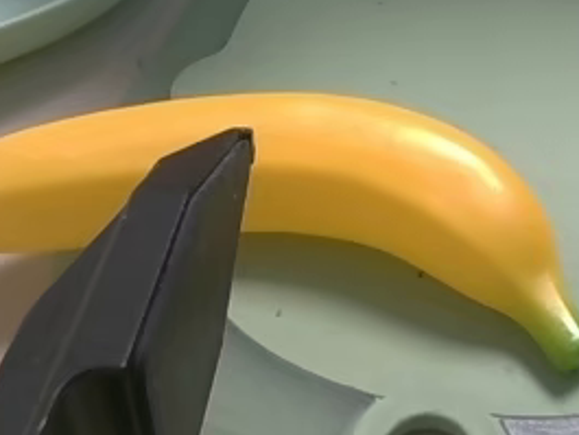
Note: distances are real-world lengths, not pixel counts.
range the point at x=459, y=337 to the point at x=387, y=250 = 0.026 m.
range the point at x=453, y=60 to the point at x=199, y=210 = 0.178 m.
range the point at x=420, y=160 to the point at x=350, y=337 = 0.042 m.
